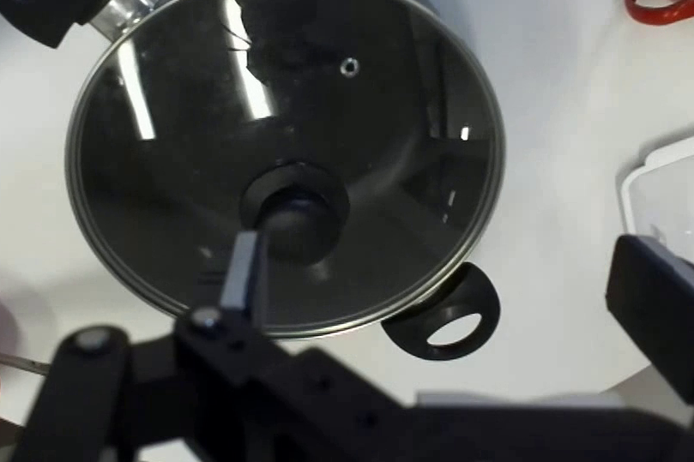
From this photo, how wide is the dark round knob at pixel 299,219 (inches)? Use a full sentence. The span of the dark round knob at pixel 299,219 from edge to edge is 1.7 in.
Give me the depth of the dark round knob at pixel 299,219. In inches, please. Use a full sentence. Along the camera's viewing axis, the dark round knob at pixel 299,219 is 12.4 in out.
Depth reading at the lid at pixel 287,115 (inches)? Use a full sentence. The distance between the camera and the lid at pixel 287,115 comes out to 13.2 in.
